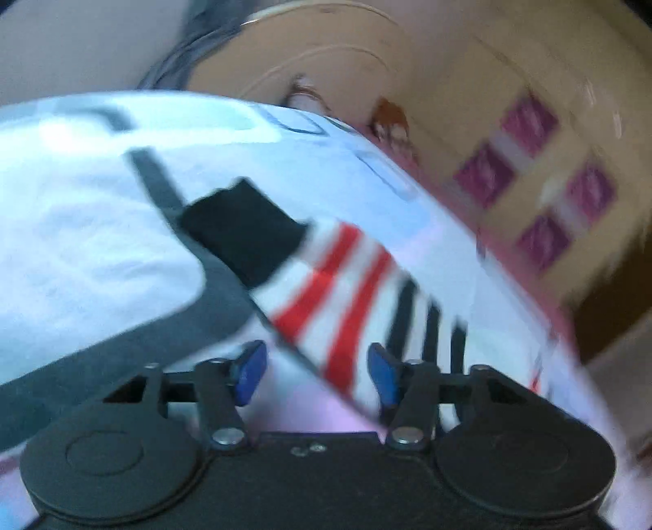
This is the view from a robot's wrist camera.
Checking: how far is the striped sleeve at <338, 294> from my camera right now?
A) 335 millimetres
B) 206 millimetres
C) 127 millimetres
B
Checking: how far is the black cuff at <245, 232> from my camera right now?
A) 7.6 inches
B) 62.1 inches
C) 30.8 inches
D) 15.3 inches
A
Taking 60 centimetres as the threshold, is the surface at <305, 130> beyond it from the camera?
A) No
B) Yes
A
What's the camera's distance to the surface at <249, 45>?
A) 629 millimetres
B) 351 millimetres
A
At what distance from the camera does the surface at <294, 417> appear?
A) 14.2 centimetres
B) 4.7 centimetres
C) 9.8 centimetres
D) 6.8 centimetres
A
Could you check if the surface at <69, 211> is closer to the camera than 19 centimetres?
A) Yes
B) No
A
